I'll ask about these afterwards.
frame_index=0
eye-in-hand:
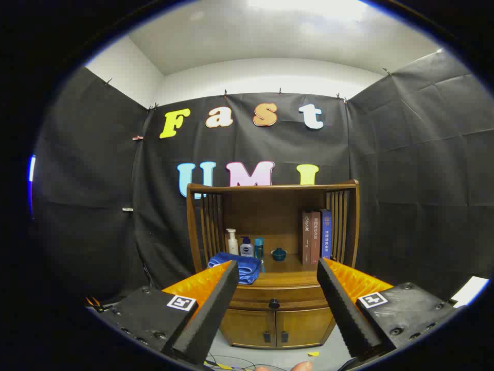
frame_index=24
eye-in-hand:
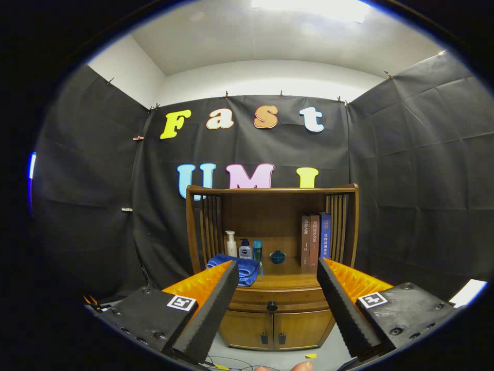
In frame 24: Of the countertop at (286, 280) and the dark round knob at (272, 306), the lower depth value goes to the dark round knob.
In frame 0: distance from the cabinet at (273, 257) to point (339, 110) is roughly 1.54 m
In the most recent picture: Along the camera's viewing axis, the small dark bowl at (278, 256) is 0.69 m out.
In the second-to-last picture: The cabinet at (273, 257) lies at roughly 0.74 m from the camera.
